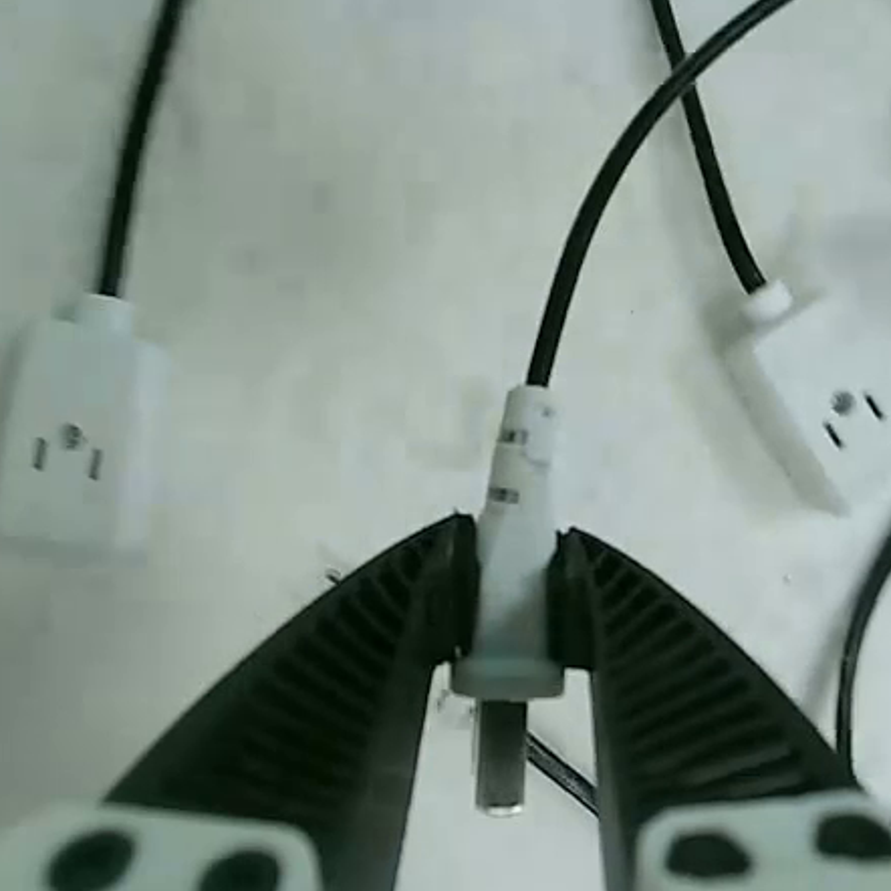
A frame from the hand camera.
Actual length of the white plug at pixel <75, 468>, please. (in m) around 0.058 m
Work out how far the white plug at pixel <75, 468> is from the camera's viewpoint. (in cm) around 20.8 cm
